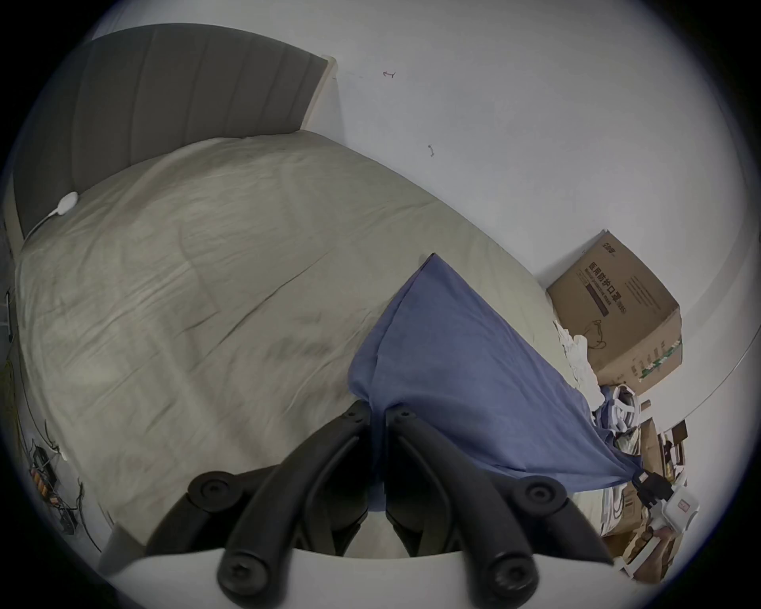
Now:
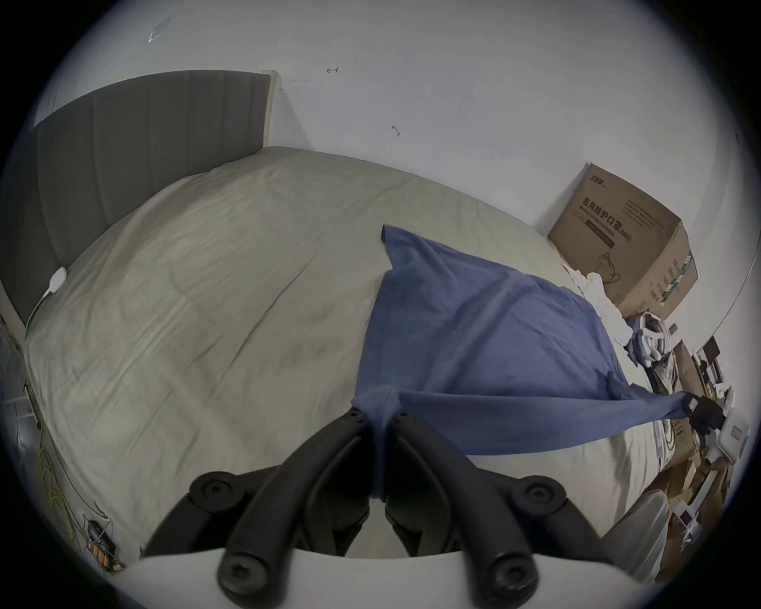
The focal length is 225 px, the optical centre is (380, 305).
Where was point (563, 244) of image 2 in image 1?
[559, 301]
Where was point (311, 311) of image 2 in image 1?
[307, 311]
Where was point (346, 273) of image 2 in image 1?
[348, 282]
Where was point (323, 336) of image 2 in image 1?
[313, 338]
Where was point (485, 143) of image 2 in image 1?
[512, 186]
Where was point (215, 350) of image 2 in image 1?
[208, 325]
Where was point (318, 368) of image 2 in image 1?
[301, 367]
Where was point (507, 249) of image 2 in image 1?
[504, 294]
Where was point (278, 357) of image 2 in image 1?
[266, 347]
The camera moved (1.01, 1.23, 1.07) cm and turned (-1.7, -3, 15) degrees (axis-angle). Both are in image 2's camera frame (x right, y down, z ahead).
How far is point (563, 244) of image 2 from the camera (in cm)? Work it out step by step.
In image 1: (559, 301)
Lens distortion: too large to triangulate
Depth by eye ≈ 84.9 cm
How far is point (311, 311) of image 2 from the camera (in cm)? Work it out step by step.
In image 1: (307, 311)
Lens distortion: small
Corrected for the turn = (307, 311) rotated by (1.7, 3, -15) degrees = (323, 321)
Parallax in x = 323 − 311 = 12 px
Pixels from centre = 323 − 380 = -57 px
Depth = (focal length × move right − pixels from centre × move ahead) / parallax = (225 × 1.01 − (-57) × 1.07) / 12 = (227.25 − (-60.99)) / 12 = 288.24 / 12 = 24.0 cm
